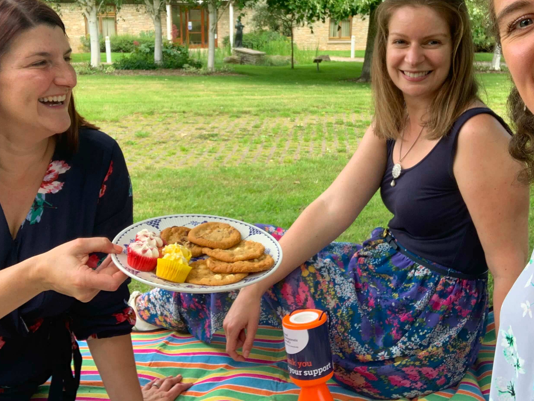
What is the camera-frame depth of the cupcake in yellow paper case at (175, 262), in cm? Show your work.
Edge pixels: (175, 243), (175, 282)
True size across the line of sight ~ 10.5 cm
Size in the image = 282 - 243 = 39 px
Focal length ~ 580 px
Distance from the camera = focal length * true size / size in the image = 580 * 10.5 / 39 = 156.2 cm
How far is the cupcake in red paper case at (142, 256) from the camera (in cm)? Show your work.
Edge pixels: (127, 255), (158, 255)
True size across the line of sight ~ 8.3 cm
Size in the image = 158 - 127 = 31 px
Distance from the camera = focal length * true size / size in the image = 580 * 8.3 / 31 = 155.3 cm
